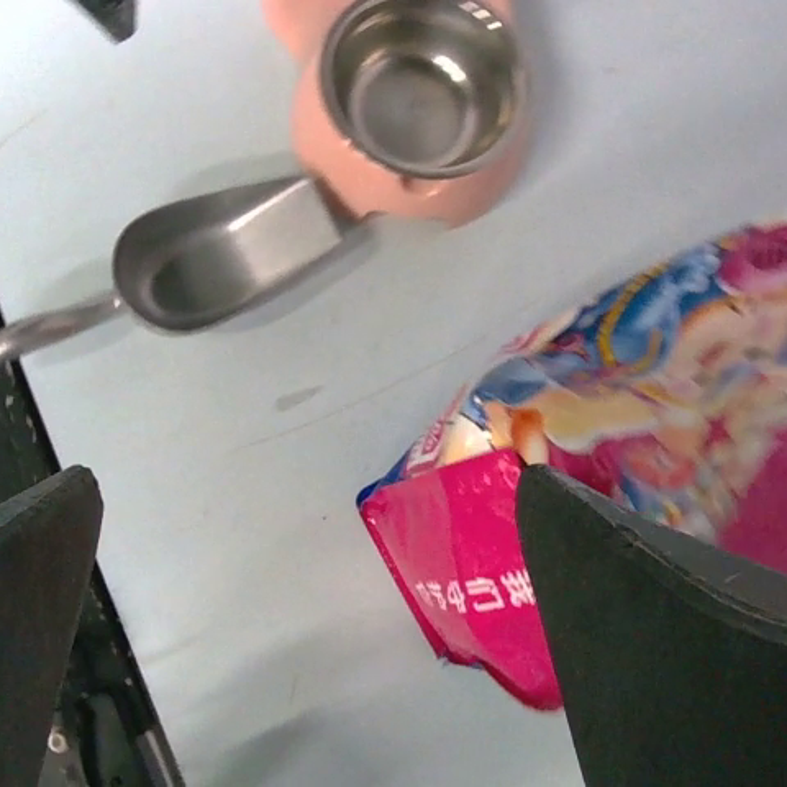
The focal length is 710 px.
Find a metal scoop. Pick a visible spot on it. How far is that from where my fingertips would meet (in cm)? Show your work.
Where the fingertips would meet: pixel (304, 479), depth ≈ 14.9 cm
Metal scoop: pixel (212, 253), depth ≈ 45.6 cm
Ahead = object depth − fingertip depth = 45.6 − 14.9 = 30.7 cm
Right of the fingertips ≈ -6.1 cm
Down from the fingertips ≈ -10.9 cm
Straight-line distance = √(ahead² + right² + down²) = √(30.7² + (-6.1)² + (-10.9)²) = 33.1 cm
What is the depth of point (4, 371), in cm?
43.8
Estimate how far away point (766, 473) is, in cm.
18.2
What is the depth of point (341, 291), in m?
0.464
